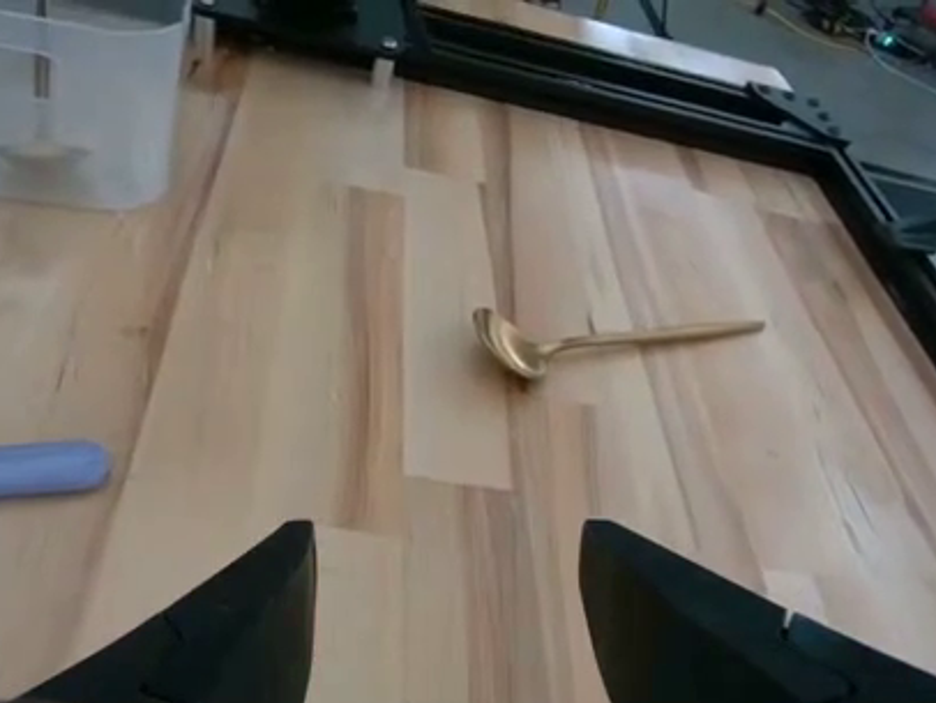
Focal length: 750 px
Should the camera swing left or right to carry the lavender handle away from the centre of the view? Right.
If you push the lavender handle sideways from its left side, as seen from the camera, does it move toward the gripper or away from the gripper? Toward the gripper.
